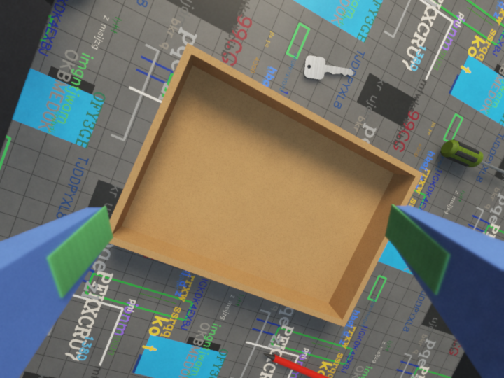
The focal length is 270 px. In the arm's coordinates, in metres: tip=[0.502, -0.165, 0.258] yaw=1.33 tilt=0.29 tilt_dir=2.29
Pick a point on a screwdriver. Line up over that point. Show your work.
Screwdriver: at (464, 155)
Going straight down, the gripper lands at: (219, 174)
Offset right in the picture ≈ 0.273 m
Offset up in the picture ≈ 0.017 m
Picture right, in the arm's axes = (cos(yaw), sin(yaw)) = (cos(1.33), sin(1.33)) = (0.238, 0.971)
Picture up, in the arm's axes = (-sin(yaw), cos(yaw)) = (-0.971, 0.238)
Move = offset right · picture right + offset up · picture up = 0.273 · (0.238, 0.971) + 0.017 · (-0.971, 0.238) = (0.048, 0.269) m
Goal = tip + move = (0.502, -0.165) + (0.048, 0.269) = (0.550, 0.104) m
Distance to move = √(0.048² + 0.269²) = 0.273 m
Lined up to begin with (within 0.02 m)? 0.273 ≥ 0.02, so no
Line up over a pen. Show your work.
Pen: at (295, 366)
Going straight down, the gripper lands at: (219, 174)
Offset right in the picture ≈ 0.084 m
Offset up in the picture ≈ -0.232 m
Picture right, in the arm's axes = (cos(yaw), sin(yaw)) = (cos(1.33), sin(1.33)) = (0.238, 0.971)
Picture up, in the arm's axes = (-sin(yaw), cos(yaw)) = (-0.971, 0.238)
Move = offset right · picture right + offset up · picture up = 0.084 · (0.238, 0.971) + (-0.232) · (-0.971, 0.238) = (0.245, 0.026) m
Goal = tip + move = (0.502, -0.165) + (0.245, 0.026) = (0.747, -0.139) m
Distance to move = √(0.245² + 0.026²) = 0.246 m
Lined up to begin with (within 0.02 m)? 0.246 ≥ 0.02, so no
